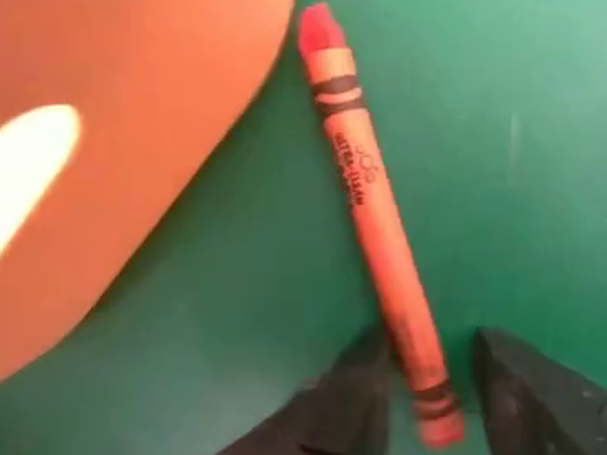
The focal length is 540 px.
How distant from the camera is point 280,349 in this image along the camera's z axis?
110 mm

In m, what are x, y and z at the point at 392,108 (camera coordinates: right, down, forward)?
(0.016, -0.022, 0.098)

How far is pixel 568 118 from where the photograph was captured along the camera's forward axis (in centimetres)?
8.9

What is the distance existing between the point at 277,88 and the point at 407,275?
43 mm

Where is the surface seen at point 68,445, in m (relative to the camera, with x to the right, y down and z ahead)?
(-0.052, 0.049, 0.127)

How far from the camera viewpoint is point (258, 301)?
11.0 cm

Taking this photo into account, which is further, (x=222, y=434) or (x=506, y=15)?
(x=222, y=434)

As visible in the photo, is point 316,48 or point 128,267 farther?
point 128,267

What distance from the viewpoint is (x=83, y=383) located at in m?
0.12

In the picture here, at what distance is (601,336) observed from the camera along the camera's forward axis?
0.299 ft

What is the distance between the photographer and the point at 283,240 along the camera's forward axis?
107mm

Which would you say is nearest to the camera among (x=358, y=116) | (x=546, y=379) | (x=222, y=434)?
(x=546, y=379)

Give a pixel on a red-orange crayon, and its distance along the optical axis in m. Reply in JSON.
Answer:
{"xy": [371, 217], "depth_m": 0.095}

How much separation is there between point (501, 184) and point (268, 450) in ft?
0.20

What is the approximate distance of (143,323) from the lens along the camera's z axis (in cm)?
11.8

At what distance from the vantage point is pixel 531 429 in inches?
2.66

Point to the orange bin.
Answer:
(37, 151)

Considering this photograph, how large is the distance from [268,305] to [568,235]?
59 mm

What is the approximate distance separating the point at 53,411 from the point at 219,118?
7.9 cm
